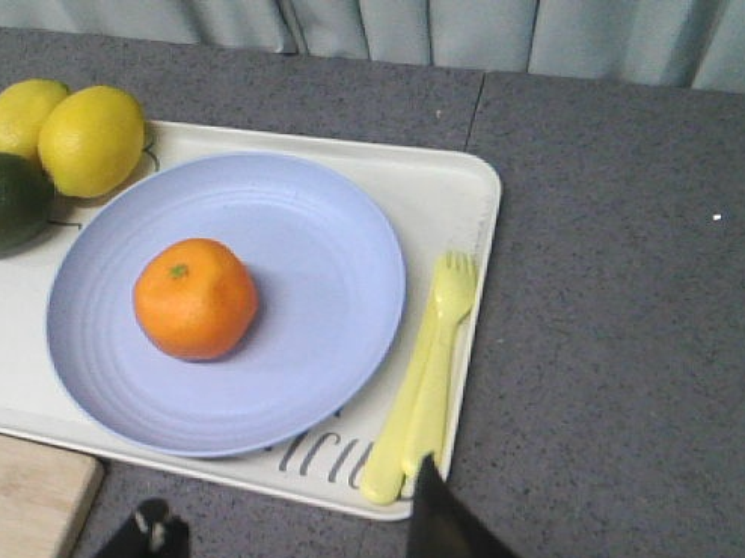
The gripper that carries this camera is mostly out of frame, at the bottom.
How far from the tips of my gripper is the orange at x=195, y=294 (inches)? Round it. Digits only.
12
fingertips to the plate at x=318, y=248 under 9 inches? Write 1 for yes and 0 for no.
0
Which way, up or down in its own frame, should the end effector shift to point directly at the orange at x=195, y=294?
down
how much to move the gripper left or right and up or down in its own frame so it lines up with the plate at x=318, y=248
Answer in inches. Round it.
1 right, 2 down
